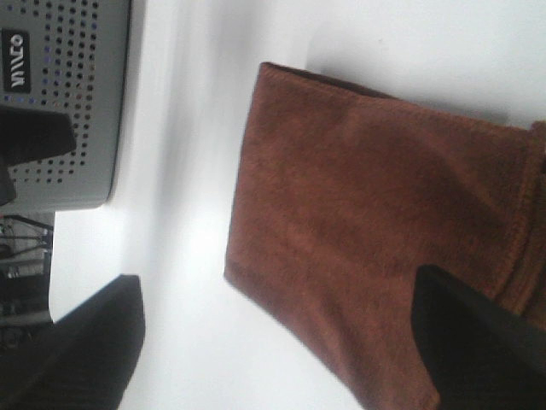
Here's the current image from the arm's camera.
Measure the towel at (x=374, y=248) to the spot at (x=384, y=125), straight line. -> 46 mm
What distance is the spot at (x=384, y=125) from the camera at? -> 162 mm
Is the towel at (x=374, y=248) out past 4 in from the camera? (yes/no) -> Yes
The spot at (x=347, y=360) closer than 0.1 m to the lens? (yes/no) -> No
